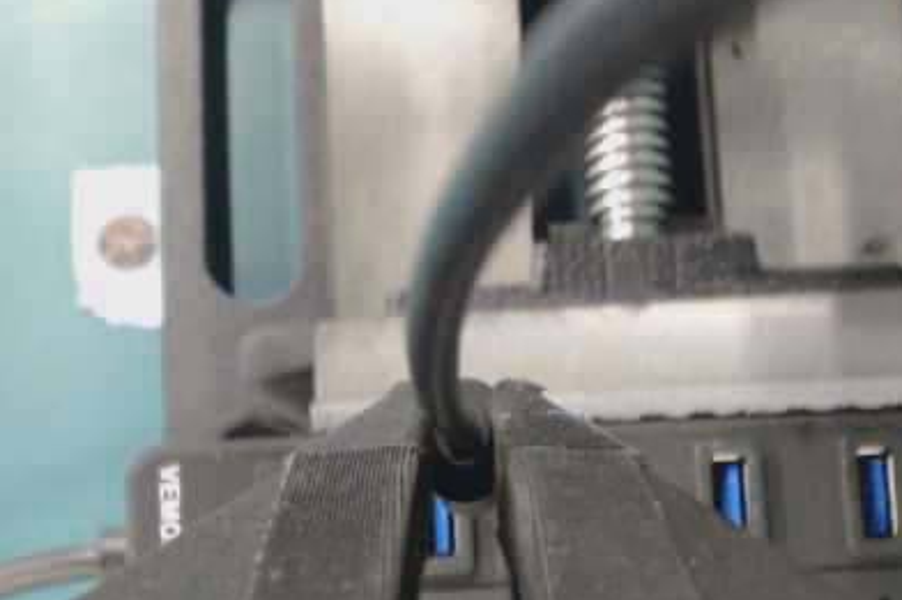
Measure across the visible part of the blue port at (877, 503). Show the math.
True size ≈ 1.3 cm
Edges: (874, 448), (880, 538)
Size in the image = √((880 - 874)² + (538 - 448)²) = 90 px
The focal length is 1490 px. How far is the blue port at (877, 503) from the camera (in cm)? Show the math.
Depth = focal length × true size / size in the image = 1490 × 1.3 / 90 = 21.5 cm
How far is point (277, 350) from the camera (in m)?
0.257
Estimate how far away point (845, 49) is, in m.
0.250
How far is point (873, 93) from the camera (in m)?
0.249
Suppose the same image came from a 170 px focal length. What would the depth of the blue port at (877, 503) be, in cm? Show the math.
Depth = focal length × true size / size in the image = 170 × 1.3 / 90 = 2.5 cm
